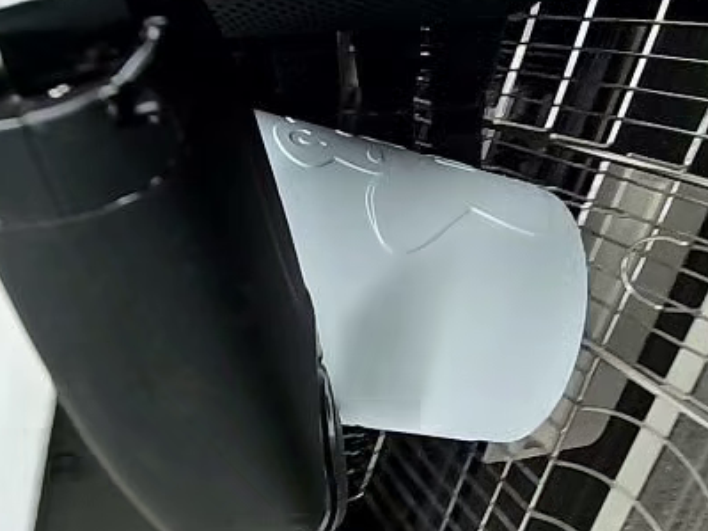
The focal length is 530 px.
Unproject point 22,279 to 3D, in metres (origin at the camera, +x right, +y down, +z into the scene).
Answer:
(-0.037, 0.001, 0.058)

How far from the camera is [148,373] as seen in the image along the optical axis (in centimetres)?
6.6

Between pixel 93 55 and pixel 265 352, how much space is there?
0.041 metres

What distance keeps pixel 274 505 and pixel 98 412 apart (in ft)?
0.107

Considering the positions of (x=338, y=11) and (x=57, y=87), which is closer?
(x=57, y=87)

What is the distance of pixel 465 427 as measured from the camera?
5.63 inches

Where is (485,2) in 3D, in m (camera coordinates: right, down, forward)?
(0.018, -0.036, 0.072)

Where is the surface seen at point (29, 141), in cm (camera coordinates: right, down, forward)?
(-3.0, -1.1, 4.8)

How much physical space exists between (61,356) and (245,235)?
0.027 metres

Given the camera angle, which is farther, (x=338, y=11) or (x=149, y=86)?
(x=338, y=11)

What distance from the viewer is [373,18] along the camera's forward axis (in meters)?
0.079

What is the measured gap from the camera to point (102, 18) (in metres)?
0.049

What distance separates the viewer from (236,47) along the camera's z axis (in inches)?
3.62

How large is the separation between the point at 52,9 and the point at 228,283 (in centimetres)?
3.3

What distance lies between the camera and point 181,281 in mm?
60

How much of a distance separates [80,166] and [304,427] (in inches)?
2.04

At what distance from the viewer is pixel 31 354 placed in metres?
0.184

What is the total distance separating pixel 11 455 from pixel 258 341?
177 mm

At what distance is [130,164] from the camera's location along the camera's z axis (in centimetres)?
5.1

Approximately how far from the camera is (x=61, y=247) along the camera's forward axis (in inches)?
2.16
